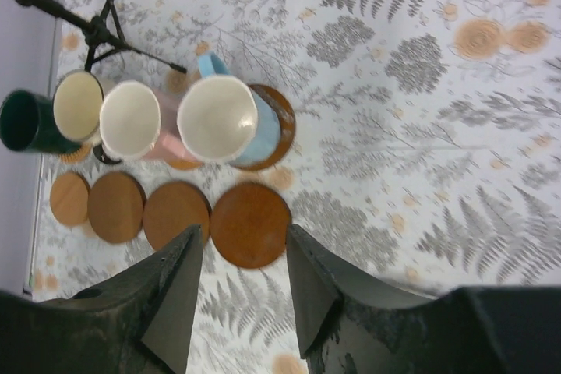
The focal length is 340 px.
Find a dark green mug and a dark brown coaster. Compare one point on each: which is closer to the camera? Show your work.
Dark green mug: pixel (25, 128), depth ≈ 50.6 cm
Dark brown coaster: pixel (250, 218), depth ≈ 42.2 cm
Compare the depths: 42.2 < 50.6
Closer: dark brown coaster
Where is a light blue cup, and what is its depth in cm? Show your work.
Position in the image: (229, 128)
Edge pixels: (191, 153), (250, 90)
Size in pixels = √((250 − 191)² + (153 − 90)²) = 86 px
Actual size ≈ 8.0 cm
Distance from the camera = focal length × actual size / size in pixels = 340 × 8.0 / 86 = 31.6 cm
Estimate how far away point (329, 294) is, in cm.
7.4
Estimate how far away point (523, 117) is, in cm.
32.5
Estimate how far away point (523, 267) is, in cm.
32.6
